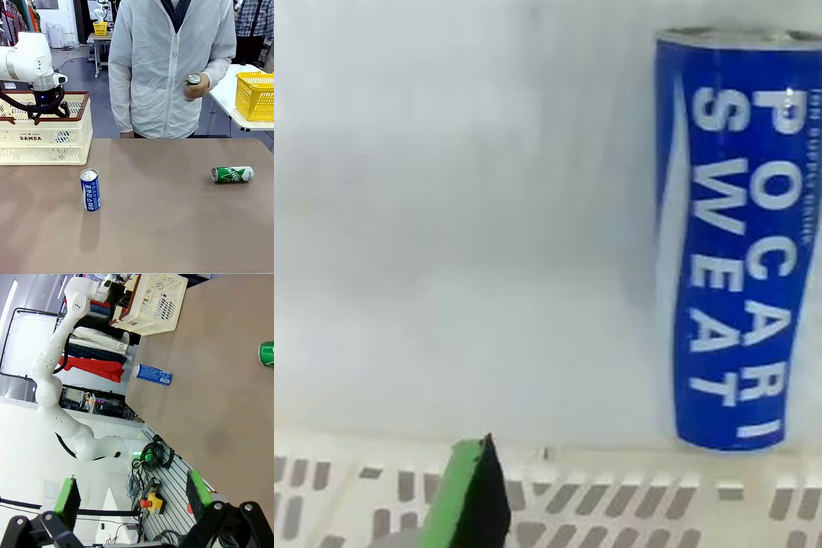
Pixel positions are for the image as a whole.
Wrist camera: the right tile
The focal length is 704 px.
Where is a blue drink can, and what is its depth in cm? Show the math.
Location: (739, 266)
Endpoints: (660, 239), (814, 239)
Apparent span = 814 − 660 = 154 px
Actual span ≈ 4.7 cm
Depth = focal length × actual span ÷ apparent span = 704 × 4.7 ÷ 154 = 21.5 cm
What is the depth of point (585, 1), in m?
0.22
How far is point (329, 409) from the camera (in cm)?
28.5
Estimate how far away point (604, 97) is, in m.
0.23
